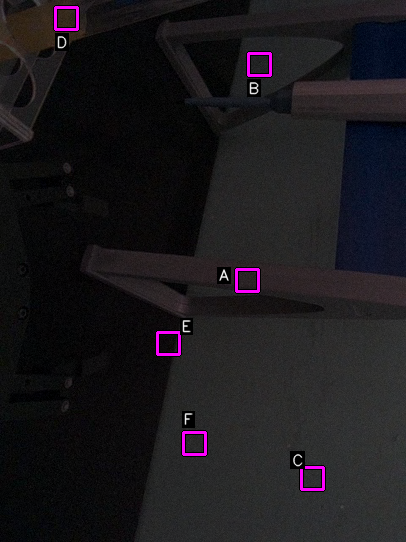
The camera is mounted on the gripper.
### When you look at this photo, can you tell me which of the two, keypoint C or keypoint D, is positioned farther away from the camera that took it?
keypoint C

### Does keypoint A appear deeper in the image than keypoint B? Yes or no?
No

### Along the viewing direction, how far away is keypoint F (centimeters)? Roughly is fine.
37

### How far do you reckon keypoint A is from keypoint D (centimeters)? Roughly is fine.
19

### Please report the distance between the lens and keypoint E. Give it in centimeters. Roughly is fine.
40

